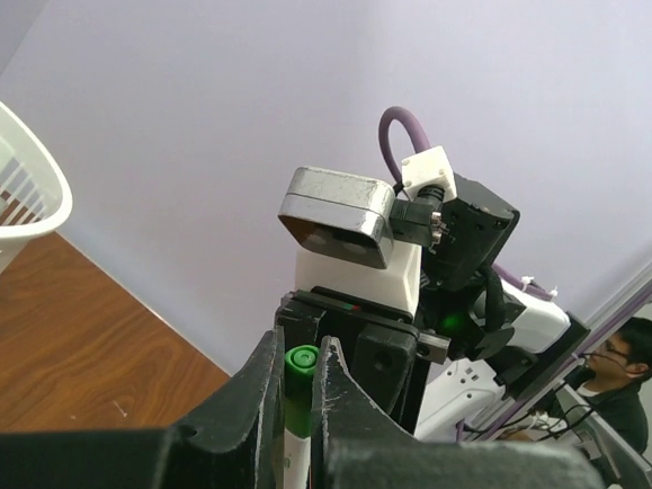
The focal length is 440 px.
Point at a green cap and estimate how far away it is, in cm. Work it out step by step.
Location: (302, 357)
Opposite edges: (293, 434), (302, 346)
Size in the image = √((302 - 293)² + (434 - 346)²) = 88 px
True size ≈ 2.5 cm
Depth = focal length × true size / size in the image = 440 × 2.5 / 88 = 12.5 cm
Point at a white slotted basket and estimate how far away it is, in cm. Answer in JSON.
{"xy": [3, 157], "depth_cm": 54.0}
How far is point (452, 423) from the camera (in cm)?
51.6
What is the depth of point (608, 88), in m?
0.656
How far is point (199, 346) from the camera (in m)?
0.797
